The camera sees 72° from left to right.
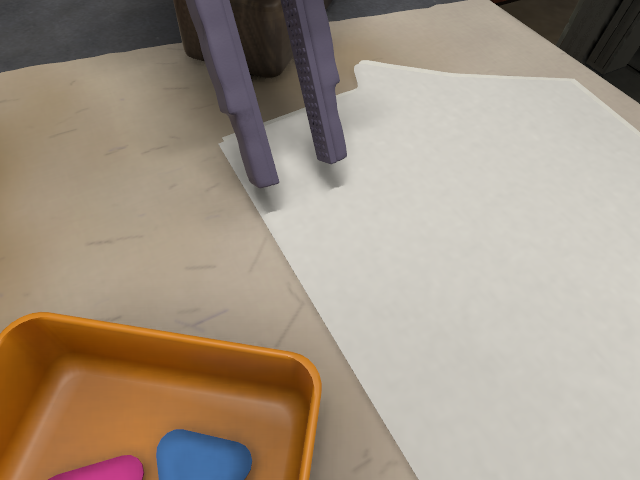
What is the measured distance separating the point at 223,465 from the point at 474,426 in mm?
98

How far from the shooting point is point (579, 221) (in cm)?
24.1

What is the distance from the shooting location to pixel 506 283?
0.705ft

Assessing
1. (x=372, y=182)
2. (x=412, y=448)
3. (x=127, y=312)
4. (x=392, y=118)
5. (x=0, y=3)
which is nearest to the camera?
(x=412, y=448)

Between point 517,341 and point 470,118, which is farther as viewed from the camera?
point 470,118

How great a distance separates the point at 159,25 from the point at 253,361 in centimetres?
29.0

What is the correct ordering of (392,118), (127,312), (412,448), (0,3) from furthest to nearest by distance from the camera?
(0,3) > (392,118) > (127,312) > (412,448)

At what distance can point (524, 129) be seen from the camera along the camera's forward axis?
0.283m

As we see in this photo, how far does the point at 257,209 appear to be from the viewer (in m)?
0.233

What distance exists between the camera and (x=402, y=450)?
0.169m

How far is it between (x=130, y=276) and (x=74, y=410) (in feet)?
0.203

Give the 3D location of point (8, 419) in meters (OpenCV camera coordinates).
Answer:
(-0.109, 0.063, 0.154)

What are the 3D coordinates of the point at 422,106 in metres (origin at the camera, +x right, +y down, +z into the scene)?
(0.068, -0.089, 0.291)

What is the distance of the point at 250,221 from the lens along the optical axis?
0.753 feet

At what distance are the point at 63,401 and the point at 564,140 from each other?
1.002ft

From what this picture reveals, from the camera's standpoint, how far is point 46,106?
272 millimetres

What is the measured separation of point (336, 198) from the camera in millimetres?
241

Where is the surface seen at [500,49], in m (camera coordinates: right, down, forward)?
(0.140, -0.148, 0.339)

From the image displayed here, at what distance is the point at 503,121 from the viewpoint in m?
0.287

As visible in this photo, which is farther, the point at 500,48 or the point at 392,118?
the point at 500,48

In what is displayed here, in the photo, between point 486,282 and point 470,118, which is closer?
point 486,282

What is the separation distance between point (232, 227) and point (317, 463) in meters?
0.118

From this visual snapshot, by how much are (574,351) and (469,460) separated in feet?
0.237
